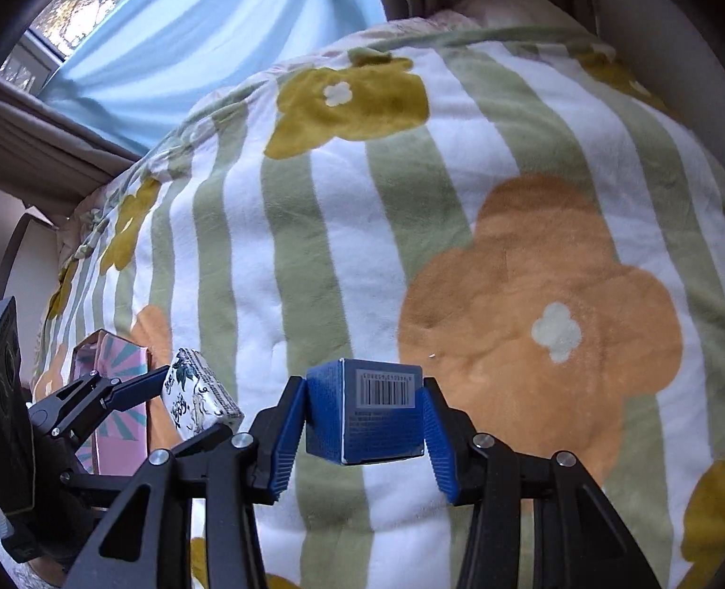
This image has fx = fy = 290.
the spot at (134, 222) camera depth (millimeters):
508
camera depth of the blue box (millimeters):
97
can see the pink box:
yep
